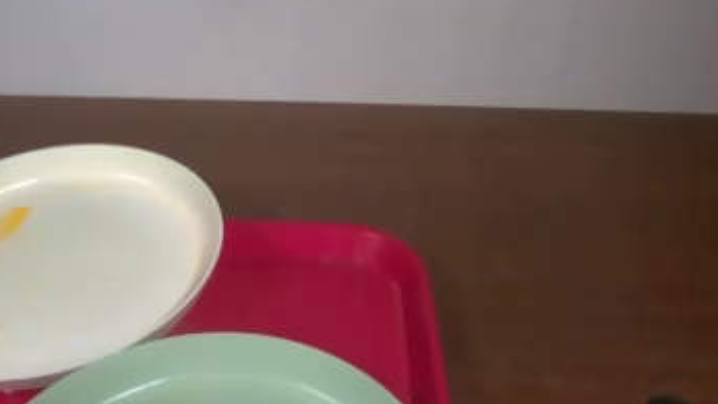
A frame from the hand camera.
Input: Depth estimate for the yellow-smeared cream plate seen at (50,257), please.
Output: About 381 mm from the camera.
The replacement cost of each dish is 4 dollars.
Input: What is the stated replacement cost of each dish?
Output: The stated replacement cost of each dish is 4 dollars.
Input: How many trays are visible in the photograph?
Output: One tray
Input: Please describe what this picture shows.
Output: The picture shows a cream plate with a yellow mark and a pale green dish at a red tray on a dark brown surface, with a pale wall behind.
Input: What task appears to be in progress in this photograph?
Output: The task appears to involve handling or clearing dishes on a tray.
